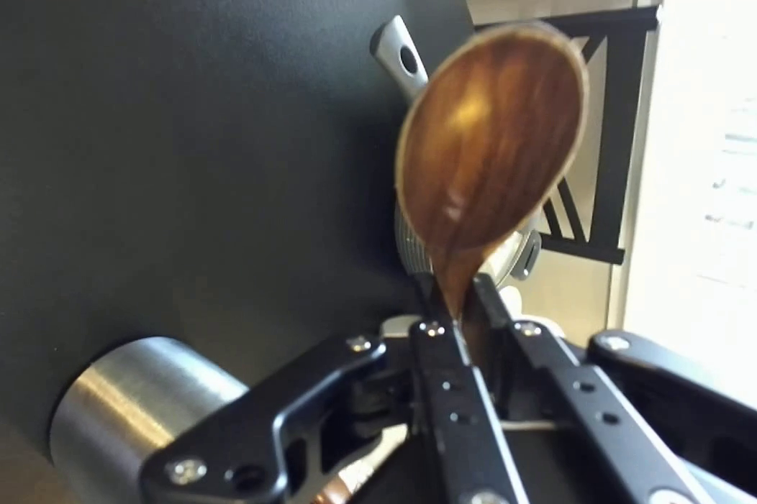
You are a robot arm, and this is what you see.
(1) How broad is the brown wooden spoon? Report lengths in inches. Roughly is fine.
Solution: I'd estimate 3 inches.
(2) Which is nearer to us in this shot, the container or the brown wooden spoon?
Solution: The brown wooden spoon is nearer.
